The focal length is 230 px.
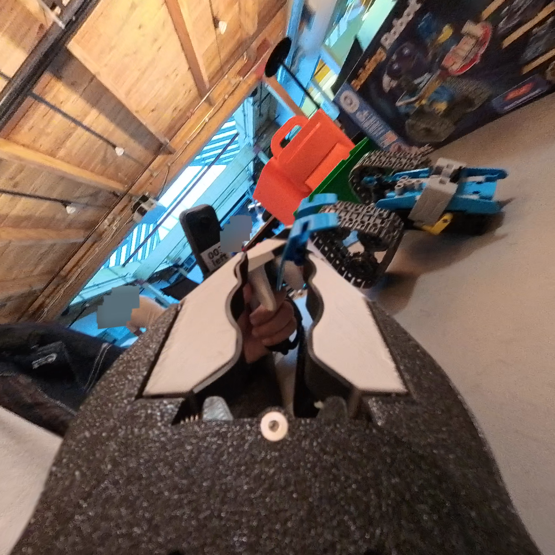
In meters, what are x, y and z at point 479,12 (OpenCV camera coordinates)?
(0.239, -0.313, 0.275)

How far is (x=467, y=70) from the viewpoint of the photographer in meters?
0.33

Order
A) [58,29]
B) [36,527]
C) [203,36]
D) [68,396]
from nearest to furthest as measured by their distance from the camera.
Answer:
1. [36,527]
2. [68,396]
3. [58,29]
4. [203,36]

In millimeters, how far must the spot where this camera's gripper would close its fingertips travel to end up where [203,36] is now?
5222

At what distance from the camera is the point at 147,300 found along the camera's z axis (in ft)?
7.88

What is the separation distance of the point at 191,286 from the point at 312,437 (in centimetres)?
156.9

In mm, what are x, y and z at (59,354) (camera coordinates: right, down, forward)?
(-294, 103, 314)

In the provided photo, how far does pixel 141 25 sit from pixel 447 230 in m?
4.33

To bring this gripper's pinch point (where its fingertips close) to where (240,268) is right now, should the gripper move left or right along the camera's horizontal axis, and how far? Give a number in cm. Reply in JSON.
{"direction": "left", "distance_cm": 1.8}

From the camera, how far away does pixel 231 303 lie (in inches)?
3.73

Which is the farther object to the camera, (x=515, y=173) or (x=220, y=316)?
(x=515, y=173)

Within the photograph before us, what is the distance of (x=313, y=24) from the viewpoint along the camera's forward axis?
15.044 feet

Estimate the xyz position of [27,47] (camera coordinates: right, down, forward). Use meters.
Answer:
(-2.275, -2.096, 2.122)

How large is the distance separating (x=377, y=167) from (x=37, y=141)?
4.23 metres

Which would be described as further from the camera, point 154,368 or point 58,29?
point 58,29

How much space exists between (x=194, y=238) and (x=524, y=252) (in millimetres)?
305

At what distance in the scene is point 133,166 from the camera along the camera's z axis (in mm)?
4612

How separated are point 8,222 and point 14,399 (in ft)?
15.63

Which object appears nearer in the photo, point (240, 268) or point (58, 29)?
point (240, 268)

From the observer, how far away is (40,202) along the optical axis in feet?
11.48

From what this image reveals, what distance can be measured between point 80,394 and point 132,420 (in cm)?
34.5

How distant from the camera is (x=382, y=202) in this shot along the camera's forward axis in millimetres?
246

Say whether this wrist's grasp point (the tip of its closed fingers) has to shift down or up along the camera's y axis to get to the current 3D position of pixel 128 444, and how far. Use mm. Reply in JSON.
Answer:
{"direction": "down", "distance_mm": 52}

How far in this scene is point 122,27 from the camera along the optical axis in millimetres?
2657

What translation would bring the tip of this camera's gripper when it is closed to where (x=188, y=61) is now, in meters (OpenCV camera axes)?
(-1.454, -3.528, 3.671)

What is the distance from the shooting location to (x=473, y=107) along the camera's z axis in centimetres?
36.1

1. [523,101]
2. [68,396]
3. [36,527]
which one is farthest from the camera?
[523,101]
